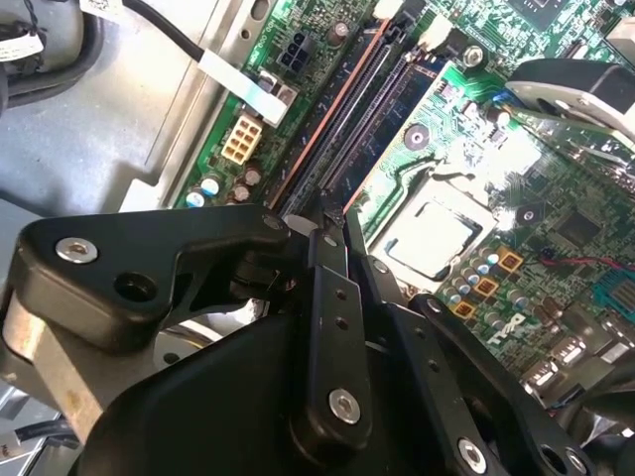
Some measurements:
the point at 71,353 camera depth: 6.3 centimeters.
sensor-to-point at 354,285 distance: 10.4 centimeters.
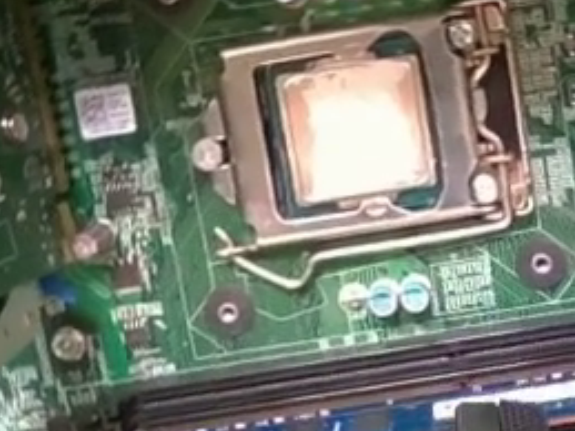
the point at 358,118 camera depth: 19.8 centimeters.
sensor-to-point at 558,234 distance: 19.9 centimeters.
